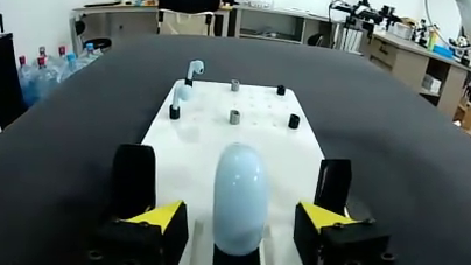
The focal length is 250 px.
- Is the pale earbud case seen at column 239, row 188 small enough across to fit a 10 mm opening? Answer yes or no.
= no
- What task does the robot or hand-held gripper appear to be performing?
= It appears to be handling earbuds and their case at a white fixture board.
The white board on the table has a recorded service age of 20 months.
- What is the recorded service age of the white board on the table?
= The recorded service age of the white board is 20 months.
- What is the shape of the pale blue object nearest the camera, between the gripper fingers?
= It is an elongated oval with rounded ends.
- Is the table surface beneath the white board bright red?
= No, the table surface is dark grey or black.
